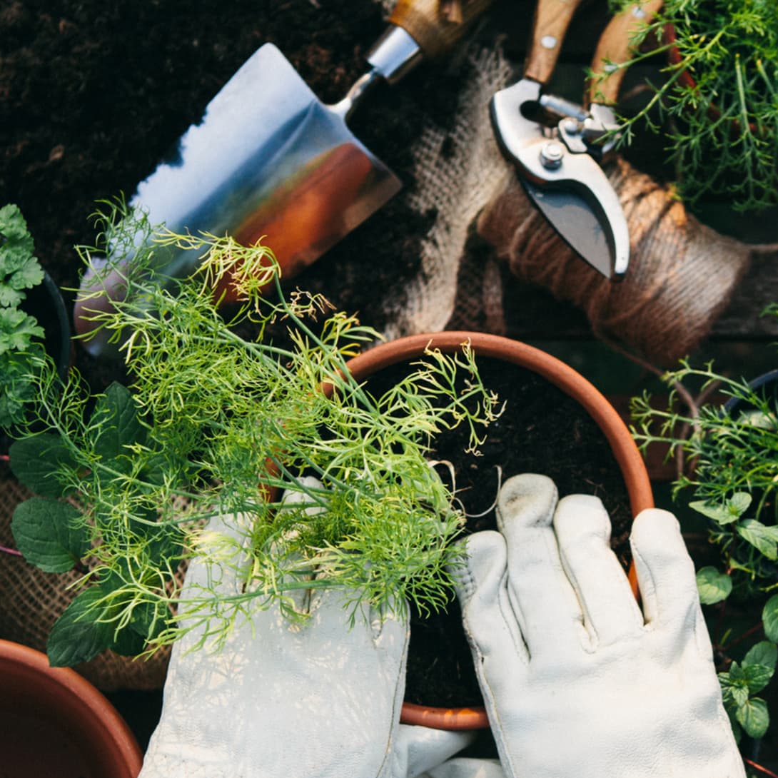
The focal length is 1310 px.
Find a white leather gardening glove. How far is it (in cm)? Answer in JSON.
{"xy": [604, 724], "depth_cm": 61.3}
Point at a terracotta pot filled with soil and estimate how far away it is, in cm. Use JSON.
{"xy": [512, 447], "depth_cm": 66.4}
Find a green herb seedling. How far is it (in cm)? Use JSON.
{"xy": [233, 457], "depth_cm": 57.3}
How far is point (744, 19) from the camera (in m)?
0.642
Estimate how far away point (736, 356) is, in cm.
84.9
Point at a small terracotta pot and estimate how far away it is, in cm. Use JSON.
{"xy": [562, 382], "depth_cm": 64.3}
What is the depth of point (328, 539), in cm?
59.6
